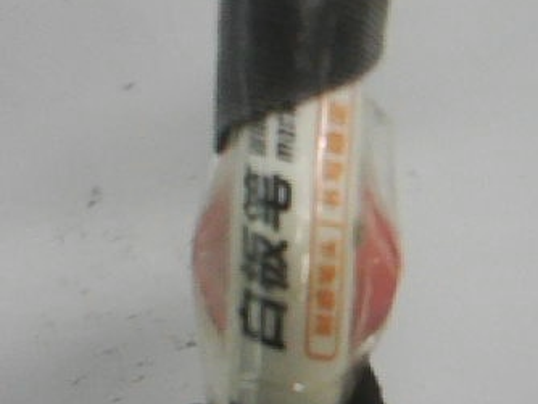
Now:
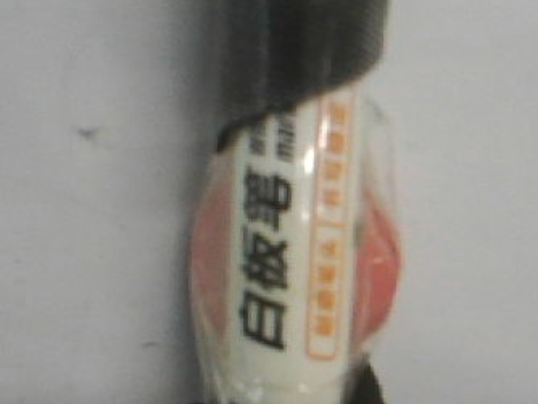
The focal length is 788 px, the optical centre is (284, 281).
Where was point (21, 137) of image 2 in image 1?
[105, 88]
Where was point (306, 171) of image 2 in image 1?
moved
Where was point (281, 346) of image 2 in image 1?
moved
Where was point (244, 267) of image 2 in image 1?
moved
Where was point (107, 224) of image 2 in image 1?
[157, 119]
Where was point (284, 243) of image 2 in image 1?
moved
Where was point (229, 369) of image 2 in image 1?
moved
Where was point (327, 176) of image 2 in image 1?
moved
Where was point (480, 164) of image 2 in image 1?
hidden
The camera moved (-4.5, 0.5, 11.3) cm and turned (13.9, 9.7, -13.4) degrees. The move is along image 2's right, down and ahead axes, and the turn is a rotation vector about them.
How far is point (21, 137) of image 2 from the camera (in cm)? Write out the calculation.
Same point in image 1: (105, 88)
Lens distortion: small
Without the rotation = (105, 88) rotated by (-13.9, -9.7, 13.4) degrees = (-3, 225)
Shift in y = 225 - 137 = 88 px
Pixels from centre = 225 - 281 = -56 px
Depth = (focal length * move down - pixels from centre * move ahead) / shift = (788 * 0.5 - (-56) * 11.3) / 88 = (394 - (-632.8)) / 88 = 1026.8 / 88 = 11.7 cm
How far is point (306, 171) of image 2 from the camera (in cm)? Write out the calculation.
Same point in image 1: it moved, so can't triangulate
Depth ≈ 9.4 cm
